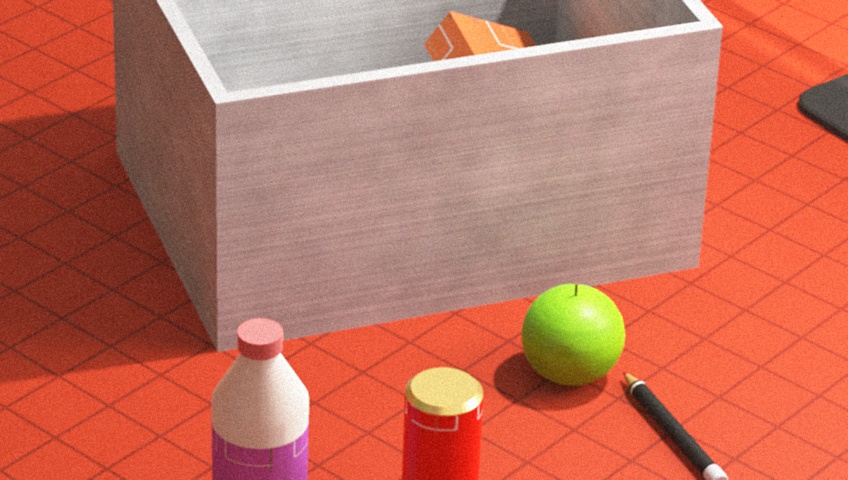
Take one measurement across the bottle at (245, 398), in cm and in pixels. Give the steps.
Actual size ≈ 6.4 cm
Edge pixels: (211, 398), (307, 398)
Size in the image = 307 − 211 = 96 px
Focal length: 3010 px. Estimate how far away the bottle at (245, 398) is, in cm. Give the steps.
Depth = focal length × actual size / size in the image = 3010 × 6.4 / 96 = 200.7 cm
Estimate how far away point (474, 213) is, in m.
2.301
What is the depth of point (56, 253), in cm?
239.4
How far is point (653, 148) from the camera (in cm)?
232.7
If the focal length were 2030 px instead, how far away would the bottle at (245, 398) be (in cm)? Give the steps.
Depth = focal length × actual size / size in the image = 2030 × 6.4 / 96 = 135.3 cm
